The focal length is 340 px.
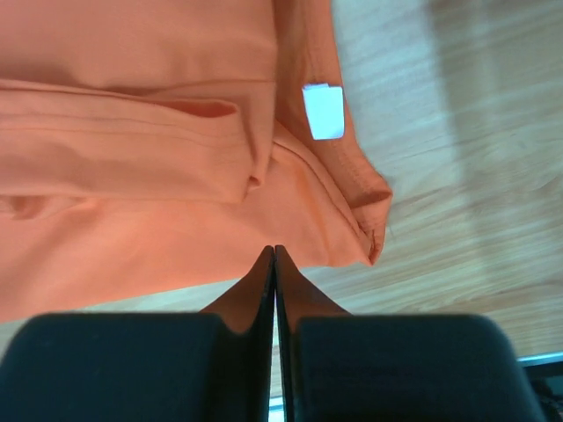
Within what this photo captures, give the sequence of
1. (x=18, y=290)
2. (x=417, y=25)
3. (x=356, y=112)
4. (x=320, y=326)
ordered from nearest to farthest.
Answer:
1. (x=320, y=326)
2. (x=417, y=25)
3. (x=356, y=112)
4. (x=18, y=290)

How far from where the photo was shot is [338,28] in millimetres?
153

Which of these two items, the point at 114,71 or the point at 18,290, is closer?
the point at 114,71

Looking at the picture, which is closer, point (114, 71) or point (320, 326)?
point (320, 326)

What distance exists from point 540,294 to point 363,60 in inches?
7.70

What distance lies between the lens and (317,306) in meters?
0.084

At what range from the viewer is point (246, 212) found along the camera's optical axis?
20.3cm

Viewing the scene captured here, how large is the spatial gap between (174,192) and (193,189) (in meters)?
0.011

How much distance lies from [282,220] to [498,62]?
132 mm

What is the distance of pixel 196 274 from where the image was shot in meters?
0.230

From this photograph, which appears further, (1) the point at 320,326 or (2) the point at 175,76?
(2) the point at 175,76

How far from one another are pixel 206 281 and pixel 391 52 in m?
0.176

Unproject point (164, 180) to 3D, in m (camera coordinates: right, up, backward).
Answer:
(-0.061, 0.016, -0.183)

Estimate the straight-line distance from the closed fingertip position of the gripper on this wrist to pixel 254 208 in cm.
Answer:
5.8

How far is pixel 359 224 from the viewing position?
0.197 m

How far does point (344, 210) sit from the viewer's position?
189 mm

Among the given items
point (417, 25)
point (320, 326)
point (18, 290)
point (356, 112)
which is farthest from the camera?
point (18, 290)

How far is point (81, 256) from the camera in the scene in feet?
0.760

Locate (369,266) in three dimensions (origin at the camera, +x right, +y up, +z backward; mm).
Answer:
(61, -38, -224)

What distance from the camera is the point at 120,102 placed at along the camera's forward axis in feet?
0.550

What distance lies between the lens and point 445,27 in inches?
5.86

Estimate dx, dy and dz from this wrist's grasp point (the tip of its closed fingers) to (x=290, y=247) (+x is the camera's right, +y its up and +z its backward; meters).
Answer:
(0.009, -0.003, -0.062)

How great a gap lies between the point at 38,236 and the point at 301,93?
19.6cm

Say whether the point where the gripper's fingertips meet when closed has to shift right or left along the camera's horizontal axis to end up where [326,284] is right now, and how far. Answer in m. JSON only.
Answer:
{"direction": "right", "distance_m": 0.035}

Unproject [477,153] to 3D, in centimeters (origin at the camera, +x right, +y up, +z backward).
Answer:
(10.5, 3.0, -17.8)

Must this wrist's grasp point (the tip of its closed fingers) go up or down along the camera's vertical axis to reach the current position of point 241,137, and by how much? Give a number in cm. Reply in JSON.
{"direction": "up", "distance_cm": 5.6}

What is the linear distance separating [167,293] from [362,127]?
0.183 meters
